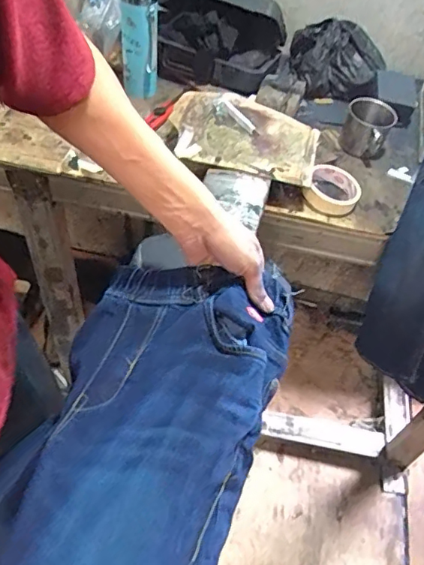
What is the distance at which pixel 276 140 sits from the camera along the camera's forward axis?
0.808 meters

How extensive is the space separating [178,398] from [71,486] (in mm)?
123

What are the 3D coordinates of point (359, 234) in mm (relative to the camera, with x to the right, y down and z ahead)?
(233, -76, 795)

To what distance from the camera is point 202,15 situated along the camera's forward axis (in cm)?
93.2

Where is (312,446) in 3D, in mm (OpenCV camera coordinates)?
(280, 455, 1415)

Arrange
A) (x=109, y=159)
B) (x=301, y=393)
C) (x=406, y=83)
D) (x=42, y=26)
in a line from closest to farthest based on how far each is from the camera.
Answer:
1. (x=42, y=26)
2. (x=109, y=159)
3. (x=406, y=83)
4. (x=301, y=393)

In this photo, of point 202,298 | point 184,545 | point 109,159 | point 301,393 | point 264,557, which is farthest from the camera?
point 301,393

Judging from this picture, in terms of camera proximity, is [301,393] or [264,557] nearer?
[264,557]

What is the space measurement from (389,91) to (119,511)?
0.924m

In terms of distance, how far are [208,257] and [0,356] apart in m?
0.241

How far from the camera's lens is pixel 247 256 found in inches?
21.20

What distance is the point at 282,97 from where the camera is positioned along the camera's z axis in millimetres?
935

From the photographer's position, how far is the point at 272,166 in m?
0.774

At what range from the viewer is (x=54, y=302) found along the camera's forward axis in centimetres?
112.9

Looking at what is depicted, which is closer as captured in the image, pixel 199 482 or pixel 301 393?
pixel 199 482

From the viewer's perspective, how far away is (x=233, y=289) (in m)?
0.551

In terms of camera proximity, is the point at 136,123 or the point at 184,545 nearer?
the point at 184,545

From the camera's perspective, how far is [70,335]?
1177mm

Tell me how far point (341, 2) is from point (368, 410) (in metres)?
1.102

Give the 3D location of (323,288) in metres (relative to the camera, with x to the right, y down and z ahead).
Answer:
(0.377, 0.020, 1.709)

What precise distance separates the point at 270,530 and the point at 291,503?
9.0 centimetres

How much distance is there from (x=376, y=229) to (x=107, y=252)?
1.095 meters

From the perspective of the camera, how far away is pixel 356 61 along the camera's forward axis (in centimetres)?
99.4
